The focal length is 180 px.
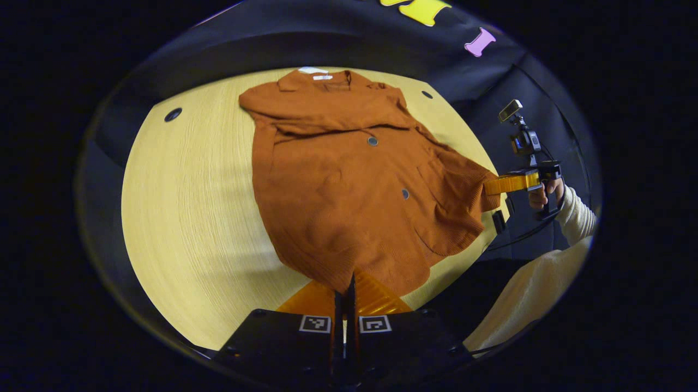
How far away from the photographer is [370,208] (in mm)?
280

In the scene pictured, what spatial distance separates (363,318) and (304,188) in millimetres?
220

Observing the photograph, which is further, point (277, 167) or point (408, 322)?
point (277, 167)

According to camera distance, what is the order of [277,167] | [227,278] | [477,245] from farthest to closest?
1. [477,245]
2. [277,167]
3. [227,278]

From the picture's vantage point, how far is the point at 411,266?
25.9 cm

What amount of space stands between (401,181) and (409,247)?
0.14m

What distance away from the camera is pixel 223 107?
10.16 inches

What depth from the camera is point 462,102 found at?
2.053 feet

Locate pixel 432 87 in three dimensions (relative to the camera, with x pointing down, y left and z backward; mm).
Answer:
(-627, -412, -602)

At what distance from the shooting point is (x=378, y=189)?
0.30 meters

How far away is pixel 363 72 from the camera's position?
431mm

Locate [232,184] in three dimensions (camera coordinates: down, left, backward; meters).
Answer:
(-0.029, 0.178, -0.224)

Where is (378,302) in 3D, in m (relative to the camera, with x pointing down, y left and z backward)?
(0.066, -0.017, -0.083)

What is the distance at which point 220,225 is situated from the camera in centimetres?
19.9

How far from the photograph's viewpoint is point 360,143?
12.84 inches

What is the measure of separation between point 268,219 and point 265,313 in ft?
0.58

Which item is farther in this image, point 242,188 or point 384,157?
point 384,157

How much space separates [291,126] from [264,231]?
21.1 centimetres

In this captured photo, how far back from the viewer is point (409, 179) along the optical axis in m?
0.33

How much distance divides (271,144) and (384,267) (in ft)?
0.96

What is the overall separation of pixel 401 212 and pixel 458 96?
854mm

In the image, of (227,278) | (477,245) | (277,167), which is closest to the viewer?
(227,278)

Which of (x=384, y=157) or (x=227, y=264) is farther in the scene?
(x=384, y=157)
